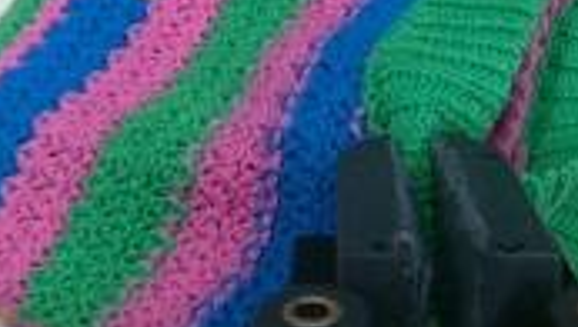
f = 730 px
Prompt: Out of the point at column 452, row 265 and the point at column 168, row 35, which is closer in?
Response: The point at column 452, row 265 is nearer the lens.

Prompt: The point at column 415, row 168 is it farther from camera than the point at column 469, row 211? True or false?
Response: true

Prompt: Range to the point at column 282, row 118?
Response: Depth: 12.5 centimetres.

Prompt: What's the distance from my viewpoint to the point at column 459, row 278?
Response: Depth: 8.1 centimetres.

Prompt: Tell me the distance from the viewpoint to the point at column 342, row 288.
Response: It's 7.5 centimetres away.

